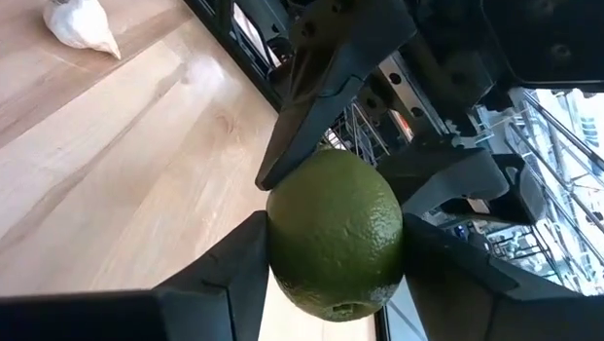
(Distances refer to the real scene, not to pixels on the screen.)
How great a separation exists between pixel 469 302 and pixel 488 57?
4.38 inches

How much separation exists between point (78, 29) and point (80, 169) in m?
0.12

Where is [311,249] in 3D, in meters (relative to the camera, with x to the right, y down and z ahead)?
(0.003, 0.022, 0.089)

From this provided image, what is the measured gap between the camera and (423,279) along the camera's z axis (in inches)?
3.23

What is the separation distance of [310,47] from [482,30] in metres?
0.07

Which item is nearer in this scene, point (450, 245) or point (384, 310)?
point (450, 245)

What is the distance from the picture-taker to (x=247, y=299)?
0.07m

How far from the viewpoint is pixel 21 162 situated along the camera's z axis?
0.21 meters

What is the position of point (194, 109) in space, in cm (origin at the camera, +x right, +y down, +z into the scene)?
(-13.4, -7.5, 39.3)

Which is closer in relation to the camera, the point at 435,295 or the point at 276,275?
the point at 435,295

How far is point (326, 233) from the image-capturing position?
0.09 m

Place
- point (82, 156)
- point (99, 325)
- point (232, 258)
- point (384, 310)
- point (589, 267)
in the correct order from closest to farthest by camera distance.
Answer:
1. point (99, 325)
2. point (232, 258)
3. point (82, 156)
4. point (384, 310)
5. point (589, 267)

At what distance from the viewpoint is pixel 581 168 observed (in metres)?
3.97

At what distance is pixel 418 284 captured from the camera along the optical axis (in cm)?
8.5

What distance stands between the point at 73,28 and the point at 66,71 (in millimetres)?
36

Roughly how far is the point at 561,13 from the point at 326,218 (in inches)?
4.17

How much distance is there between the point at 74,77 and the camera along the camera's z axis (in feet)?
0.90

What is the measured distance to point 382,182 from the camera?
10.2 centimetres

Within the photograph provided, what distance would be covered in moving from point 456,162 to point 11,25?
13.11 inches

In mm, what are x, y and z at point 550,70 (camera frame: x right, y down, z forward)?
(94, -38, 117)

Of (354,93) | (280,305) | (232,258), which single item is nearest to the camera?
(232,258)

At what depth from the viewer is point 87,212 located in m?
0.24

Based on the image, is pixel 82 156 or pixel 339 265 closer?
pixel 339 265
